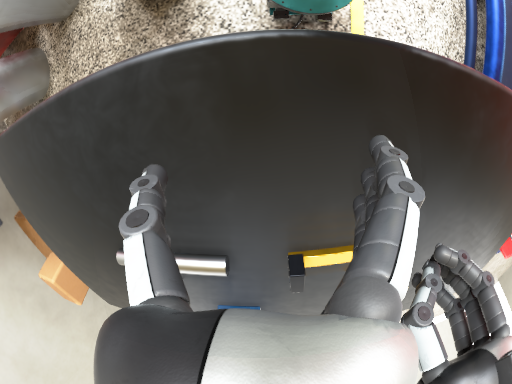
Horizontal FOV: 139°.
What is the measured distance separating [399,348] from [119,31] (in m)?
1.40

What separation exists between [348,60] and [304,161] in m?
0.15

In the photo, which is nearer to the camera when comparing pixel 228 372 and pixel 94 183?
pixel 228 372

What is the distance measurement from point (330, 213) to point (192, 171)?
235 millimetres

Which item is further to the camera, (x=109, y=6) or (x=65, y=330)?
(x=65, y=330)

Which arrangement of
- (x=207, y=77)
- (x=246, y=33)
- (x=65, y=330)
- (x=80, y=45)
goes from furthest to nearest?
(x=65, y=330)
(x=80, y=45)
(x=207, y=77)
(x=246, y=33)

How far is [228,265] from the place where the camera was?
1.410ft

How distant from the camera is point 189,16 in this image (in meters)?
0.75

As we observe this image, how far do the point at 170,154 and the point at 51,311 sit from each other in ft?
10.59

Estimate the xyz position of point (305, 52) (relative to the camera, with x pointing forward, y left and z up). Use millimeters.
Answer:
(197, -55, 156)

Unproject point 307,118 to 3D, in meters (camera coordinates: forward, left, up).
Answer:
(0.248, -0.064, 0.092)

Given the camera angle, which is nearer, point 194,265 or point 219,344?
point 219,344

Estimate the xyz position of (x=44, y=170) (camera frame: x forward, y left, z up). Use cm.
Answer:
(31.1, 48.8, 5.0)

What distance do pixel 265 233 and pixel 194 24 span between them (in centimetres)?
102.9

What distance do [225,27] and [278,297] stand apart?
44.88 inches

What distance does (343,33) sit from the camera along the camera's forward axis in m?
0.18

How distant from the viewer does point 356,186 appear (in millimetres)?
308

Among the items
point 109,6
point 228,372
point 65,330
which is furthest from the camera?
point 65,330

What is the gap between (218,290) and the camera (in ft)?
1.80

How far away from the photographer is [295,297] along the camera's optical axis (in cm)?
56.1

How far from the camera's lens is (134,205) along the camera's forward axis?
99 mm

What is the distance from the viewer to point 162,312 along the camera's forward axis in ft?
0.14

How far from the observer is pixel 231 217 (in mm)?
360
